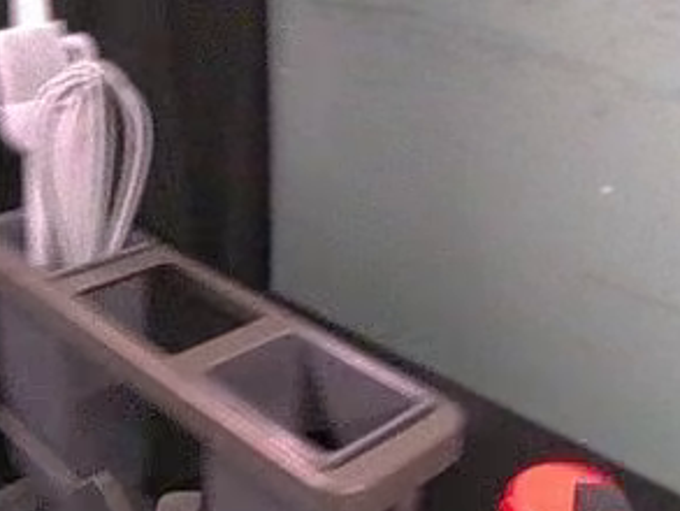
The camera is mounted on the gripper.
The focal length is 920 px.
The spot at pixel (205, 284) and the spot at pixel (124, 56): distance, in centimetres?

68.9 cm

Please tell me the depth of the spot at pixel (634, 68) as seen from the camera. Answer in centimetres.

76.1 cm

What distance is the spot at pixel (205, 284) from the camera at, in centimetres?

36.7 cm

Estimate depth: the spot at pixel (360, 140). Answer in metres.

0.991 m

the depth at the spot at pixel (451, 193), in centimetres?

93.3 cm

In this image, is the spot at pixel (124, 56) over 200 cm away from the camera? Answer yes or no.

no

